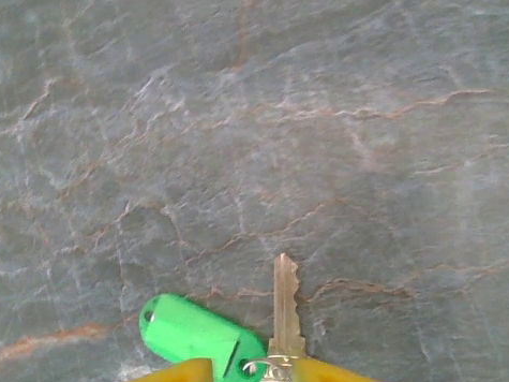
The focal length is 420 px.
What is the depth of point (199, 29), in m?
0.144
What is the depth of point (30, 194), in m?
0.165
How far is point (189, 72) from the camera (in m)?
0.145
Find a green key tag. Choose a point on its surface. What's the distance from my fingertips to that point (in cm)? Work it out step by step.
Where the fingertips would meet: at (255, 377), depth ≈ 9.3 cm
Green key tag: at (179, 331), depth ≈ 14.3 cm
Ahead = object depth - fingertip depth = 14.3 - 9.3 = 5.0 cm
Right of the fingertips ≈ -2.6 cm
Down from the fingertips ≈ 0.3 cm
Straight-line distance = √(ahead² + right² + down²) = √(5.0² + (-2.6)² + 0.3²) = 5.6 cm
